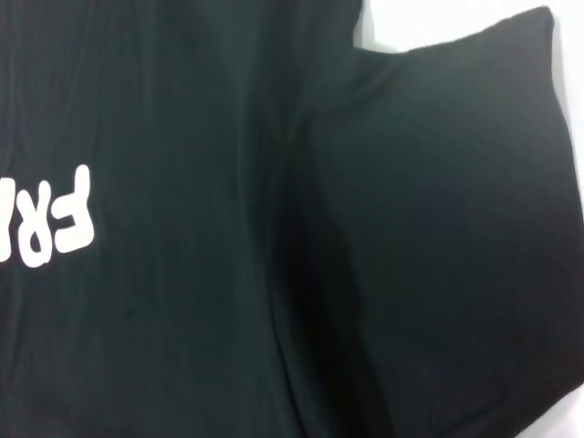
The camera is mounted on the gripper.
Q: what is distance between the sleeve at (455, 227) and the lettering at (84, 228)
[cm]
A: 20.8 cm
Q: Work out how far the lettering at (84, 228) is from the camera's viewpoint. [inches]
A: 12.2 in
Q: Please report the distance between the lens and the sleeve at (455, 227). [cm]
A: 19.4 cm
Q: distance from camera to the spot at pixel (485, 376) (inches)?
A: 7.2 in
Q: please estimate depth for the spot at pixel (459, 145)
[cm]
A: 19.7 cm
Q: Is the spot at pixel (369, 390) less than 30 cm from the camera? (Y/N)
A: Y
